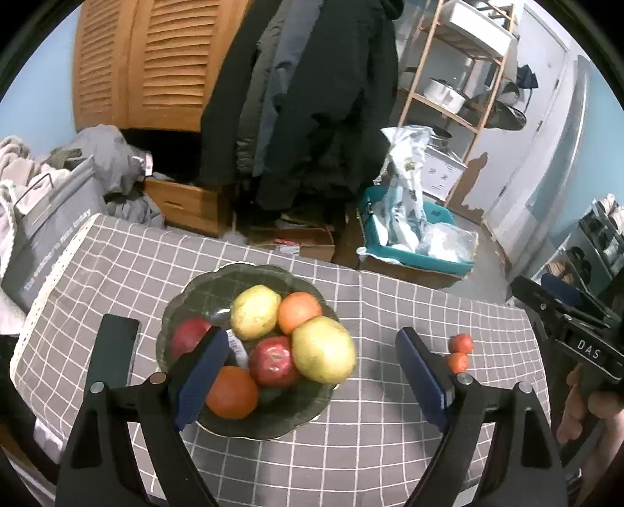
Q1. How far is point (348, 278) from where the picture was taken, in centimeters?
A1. 41.4 cm

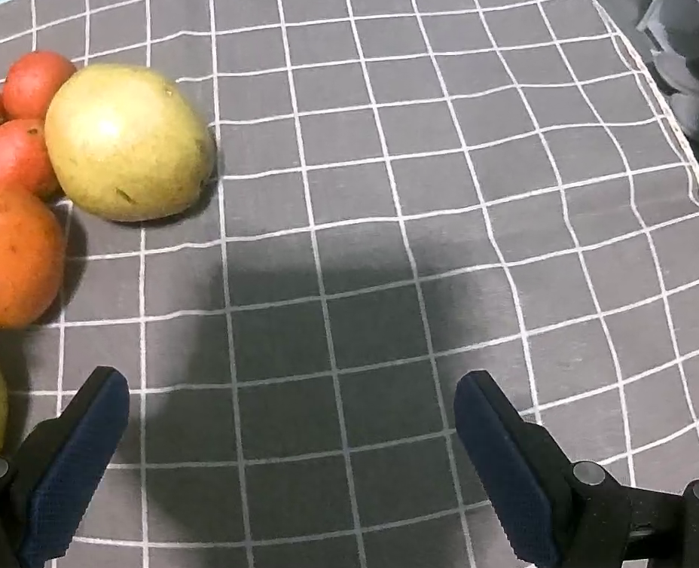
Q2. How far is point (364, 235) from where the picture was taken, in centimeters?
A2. 20.6 cm

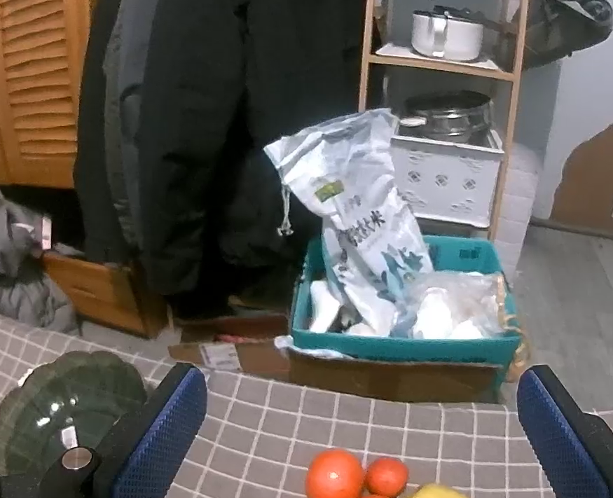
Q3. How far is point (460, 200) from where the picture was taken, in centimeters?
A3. 80.5 cm

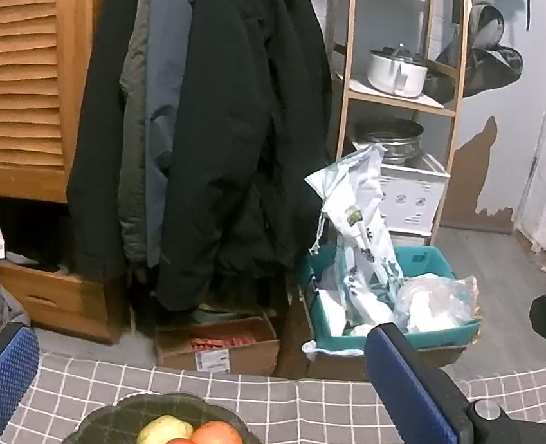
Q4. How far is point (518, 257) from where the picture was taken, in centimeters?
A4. 172.7 cm

